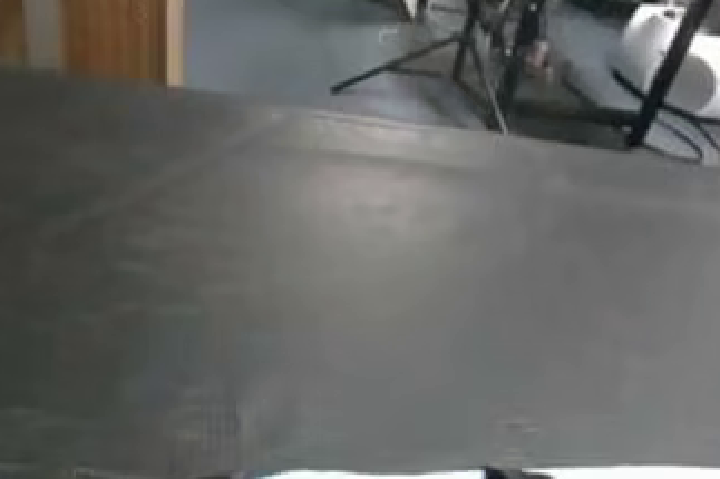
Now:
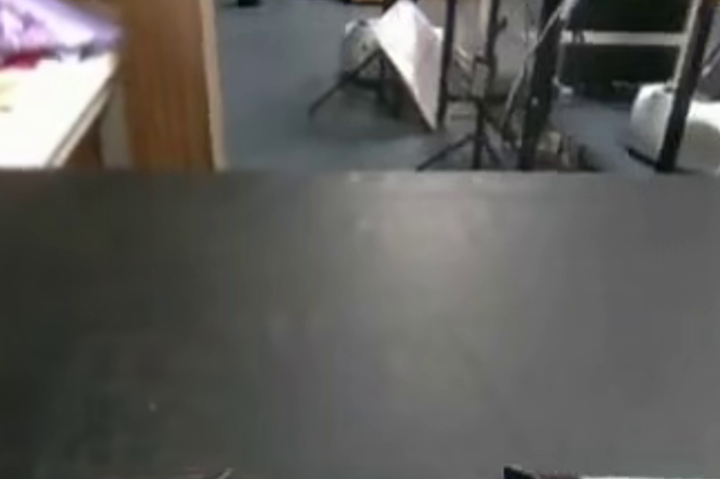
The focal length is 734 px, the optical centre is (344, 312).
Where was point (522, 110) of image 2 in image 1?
[518, 14]
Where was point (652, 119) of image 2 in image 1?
[645, 45]
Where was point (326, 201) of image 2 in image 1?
[331, 161]
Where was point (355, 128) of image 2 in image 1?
[327, 3]
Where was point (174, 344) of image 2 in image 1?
[79, 431]
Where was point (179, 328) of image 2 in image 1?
[90, 395]
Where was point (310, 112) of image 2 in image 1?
out of view
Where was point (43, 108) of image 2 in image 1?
out of view
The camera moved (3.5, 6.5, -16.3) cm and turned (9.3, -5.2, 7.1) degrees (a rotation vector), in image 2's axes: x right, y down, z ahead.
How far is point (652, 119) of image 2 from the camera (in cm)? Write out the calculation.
In image 1: (645, 45)
Lens distortion: small
Corrected for the turn = (645, 45) rotated by (-9.3, 5.2, -7.1) degrees = (680, 127)
Parallax in x = 680 - 652 = 28 px
Pixels from centre = 680 - 344 = 336 px
Depth = (focal length * move right - pixels from centre * move ahead) / parallax = (734 * 3.5 - 336 * (-16.3)) / 28 = (2569 - (-5476.8)) / 28 = 8045.8 / 28 = 287.4 cm
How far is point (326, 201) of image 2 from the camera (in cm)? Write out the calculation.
In image 1: (331, 161)
Lens distortion: small
Corrected for the turn = (331, 161) rotated by (-9.3, 5.2, -7.1) degrees = (386, 280)
Parallax in y = 280 - 201 = 79 px
Pixels from centre = 280 - 312 = -32 px
Depth = (focal length * move down - pixels from centre * move ahead) / parallax = (734 * 6.5 - (-32) * (-16.3)) / 79 = (4771 - 521.6) / 79 = 4249.4 / 79 = 53.8 cm
